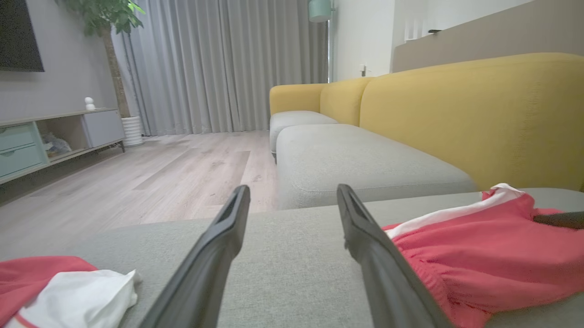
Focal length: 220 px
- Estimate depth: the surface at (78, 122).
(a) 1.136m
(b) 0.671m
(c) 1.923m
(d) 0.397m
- c
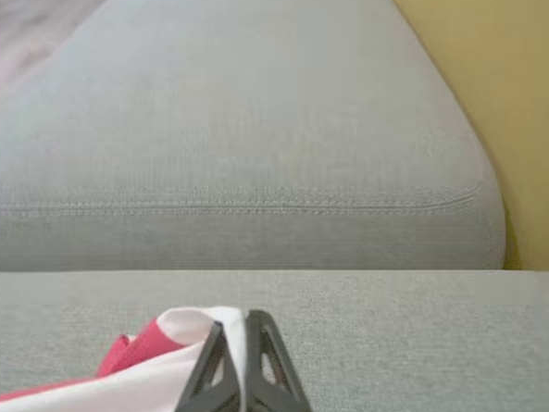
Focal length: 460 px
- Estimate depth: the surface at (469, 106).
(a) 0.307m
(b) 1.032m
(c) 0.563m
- c
